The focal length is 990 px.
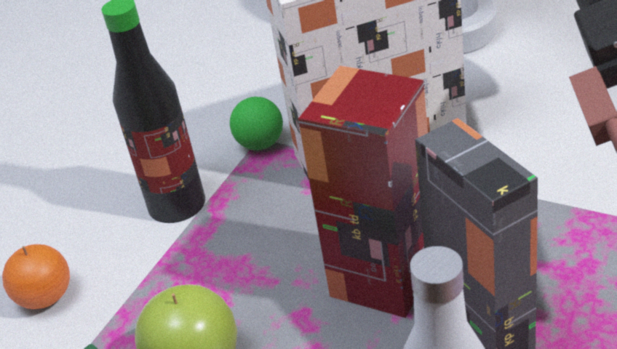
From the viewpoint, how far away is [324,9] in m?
0.876

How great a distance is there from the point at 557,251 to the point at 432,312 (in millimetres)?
342

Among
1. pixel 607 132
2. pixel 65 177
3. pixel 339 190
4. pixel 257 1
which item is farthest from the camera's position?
pixel 257 1

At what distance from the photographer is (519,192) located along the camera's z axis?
26.45 inches

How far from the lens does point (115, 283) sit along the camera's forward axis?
93.1 centimetres

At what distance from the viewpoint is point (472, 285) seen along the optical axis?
746mm

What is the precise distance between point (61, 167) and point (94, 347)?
1.040 feet

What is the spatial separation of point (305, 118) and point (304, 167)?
0.852 feet

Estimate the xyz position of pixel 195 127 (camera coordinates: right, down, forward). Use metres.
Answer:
(-0.126, -0.052, 1.105)

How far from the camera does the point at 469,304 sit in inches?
30.12

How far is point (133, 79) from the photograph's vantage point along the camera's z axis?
88.8cm

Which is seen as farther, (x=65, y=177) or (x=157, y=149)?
(x=65, y=177)

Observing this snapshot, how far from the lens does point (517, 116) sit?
40.99 inches

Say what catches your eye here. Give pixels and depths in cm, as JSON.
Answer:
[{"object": "ball", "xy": [256, 123], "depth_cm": 101.9}, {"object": "box", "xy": [483, 229], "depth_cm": 69.0}, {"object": "bottle", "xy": [152, 121], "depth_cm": 90.6}]

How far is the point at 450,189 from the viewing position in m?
0.708

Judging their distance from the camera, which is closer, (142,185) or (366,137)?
(366,137)

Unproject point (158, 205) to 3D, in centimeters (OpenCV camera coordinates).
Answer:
(-14.7, 3.0, 97.2)

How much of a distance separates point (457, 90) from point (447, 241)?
26.6 cm
